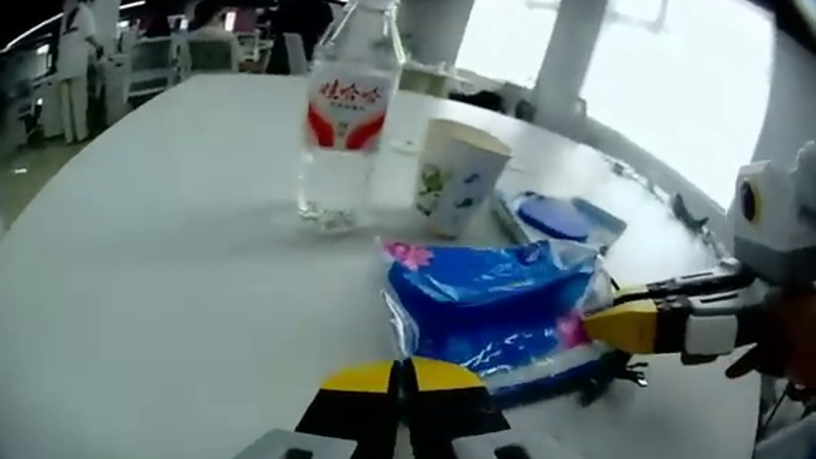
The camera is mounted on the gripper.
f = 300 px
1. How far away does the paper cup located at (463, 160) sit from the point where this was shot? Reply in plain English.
I'd say 19.8cm.
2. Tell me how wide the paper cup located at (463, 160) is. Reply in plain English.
5.9cm, roughly.
